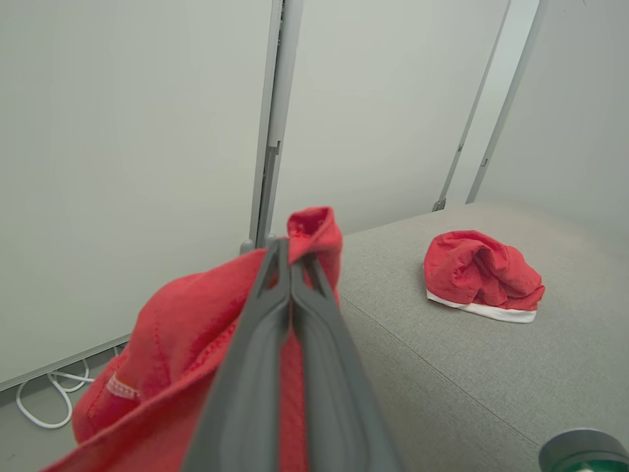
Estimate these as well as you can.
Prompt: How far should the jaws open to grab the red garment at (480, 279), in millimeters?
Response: roughly 119 mm

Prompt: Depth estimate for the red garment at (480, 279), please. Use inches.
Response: Looks like 19.1 in.

